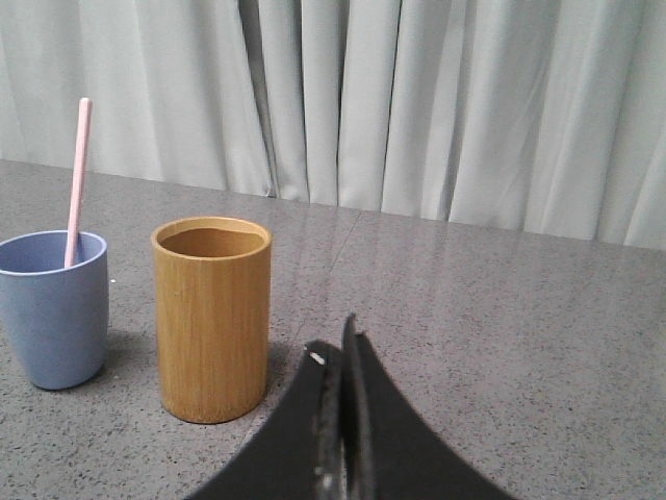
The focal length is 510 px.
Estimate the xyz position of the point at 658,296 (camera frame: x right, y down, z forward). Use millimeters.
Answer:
(391, 69, 615)

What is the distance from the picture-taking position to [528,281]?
62.8cm

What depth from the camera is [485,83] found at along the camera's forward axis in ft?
2.38

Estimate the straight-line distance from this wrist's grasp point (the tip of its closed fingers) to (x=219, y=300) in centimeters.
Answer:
23.1

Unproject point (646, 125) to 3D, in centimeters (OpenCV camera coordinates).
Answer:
(43.6, -15.4, 71.1)

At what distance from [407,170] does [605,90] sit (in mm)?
285

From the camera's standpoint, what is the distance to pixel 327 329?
49.6 cm

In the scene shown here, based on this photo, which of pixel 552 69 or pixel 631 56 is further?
pixel 552 69

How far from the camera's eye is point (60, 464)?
33.0cm

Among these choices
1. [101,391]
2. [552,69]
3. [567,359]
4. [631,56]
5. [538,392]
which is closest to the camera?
[101,391]

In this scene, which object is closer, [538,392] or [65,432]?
[65,432]

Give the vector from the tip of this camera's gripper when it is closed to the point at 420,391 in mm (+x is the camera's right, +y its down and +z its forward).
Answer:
(72, 93, 304)

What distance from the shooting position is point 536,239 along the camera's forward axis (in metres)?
0.77

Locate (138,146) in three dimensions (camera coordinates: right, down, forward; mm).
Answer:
(-329, -158, 889)

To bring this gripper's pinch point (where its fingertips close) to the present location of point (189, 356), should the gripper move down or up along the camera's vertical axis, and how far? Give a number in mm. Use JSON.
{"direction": "down", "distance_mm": 49}

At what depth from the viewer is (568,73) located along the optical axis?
0.71 metres

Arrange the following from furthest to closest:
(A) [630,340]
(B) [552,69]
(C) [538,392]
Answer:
(B) [552,69] > (A) [630,340] > (C) [538,392]

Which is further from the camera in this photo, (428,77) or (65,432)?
(428,77)

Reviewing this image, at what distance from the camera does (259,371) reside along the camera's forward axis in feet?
1.25

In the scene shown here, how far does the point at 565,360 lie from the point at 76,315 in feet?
1.37

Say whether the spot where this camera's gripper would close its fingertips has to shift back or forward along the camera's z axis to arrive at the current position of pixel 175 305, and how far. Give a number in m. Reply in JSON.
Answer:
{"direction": "forward", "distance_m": 0.221}

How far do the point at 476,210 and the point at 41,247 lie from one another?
0.60 metres

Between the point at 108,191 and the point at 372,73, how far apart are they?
45.7 centimetres

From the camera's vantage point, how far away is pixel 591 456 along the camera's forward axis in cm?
36.7

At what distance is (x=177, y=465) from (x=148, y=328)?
17.2cm

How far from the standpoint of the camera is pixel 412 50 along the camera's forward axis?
72.7 centimetres

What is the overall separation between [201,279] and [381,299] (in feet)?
0.90
